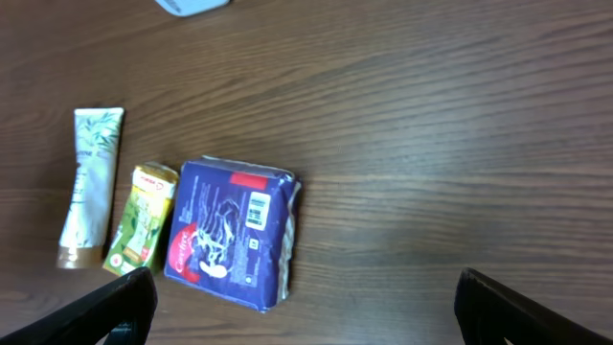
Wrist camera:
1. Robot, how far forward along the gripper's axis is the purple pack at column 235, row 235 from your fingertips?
Around 0.166 m forward.
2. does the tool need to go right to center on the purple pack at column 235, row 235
Nope
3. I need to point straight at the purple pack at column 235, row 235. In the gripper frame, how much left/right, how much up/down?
Move 0.065 m left and 0.104 m down.
